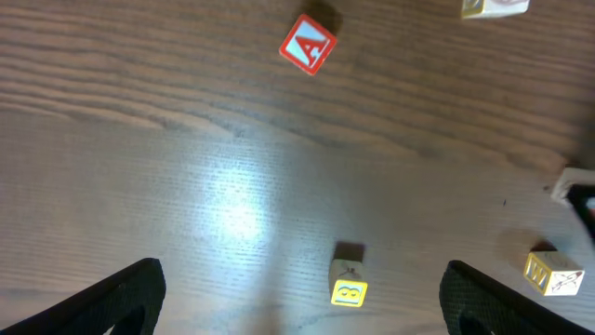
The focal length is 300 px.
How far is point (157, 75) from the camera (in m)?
0.241
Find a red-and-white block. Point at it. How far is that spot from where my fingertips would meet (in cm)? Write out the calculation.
Where the fingertips would meet: pixel (296, 274), depth: about 9.5 cm
Red-and-white block: pixel (309, 43), depth: about 20.5 cm
Ahead = object depth - fingertip depth = 20.5 - 9.5 = 11.0 cm
Right of the fingertips: about 0.7 cm
Down from the fingertips: about -11.8 cm
Straight-line distance = sqrt(ahead^2 + right^2 + down^2) = sqrt(11.0^2 + 0.7^2 + (-11.8)^2) = 16.1 cm
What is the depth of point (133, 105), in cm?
24.8
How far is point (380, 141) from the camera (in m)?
0.261
